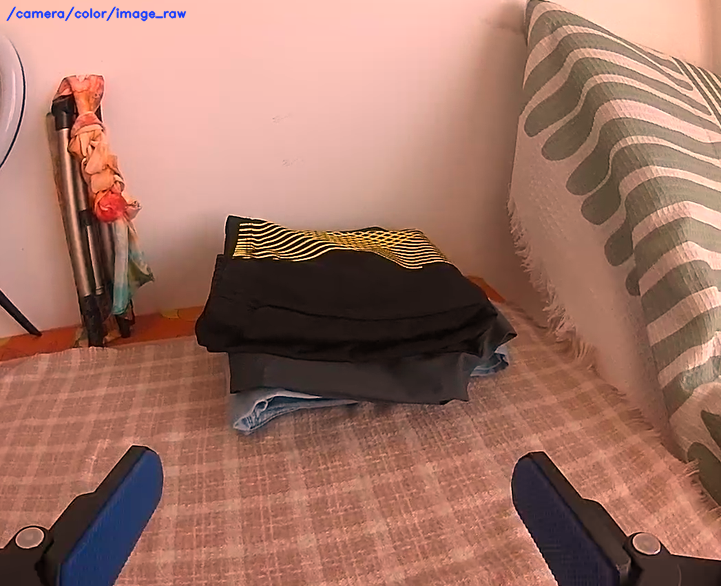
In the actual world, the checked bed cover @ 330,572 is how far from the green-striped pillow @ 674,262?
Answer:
40.4 cm
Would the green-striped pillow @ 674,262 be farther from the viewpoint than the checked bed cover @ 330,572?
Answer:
Yes
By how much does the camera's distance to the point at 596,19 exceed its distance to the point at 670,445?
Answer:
19.5 cm
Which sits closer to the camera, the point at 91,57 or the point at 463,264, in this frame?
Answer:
The point at 91,57
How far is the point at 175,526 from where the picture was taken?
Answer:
25.2 cm
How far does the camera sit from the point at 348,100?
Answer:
49.8 cm
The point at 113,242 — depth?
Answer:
44.7 cm
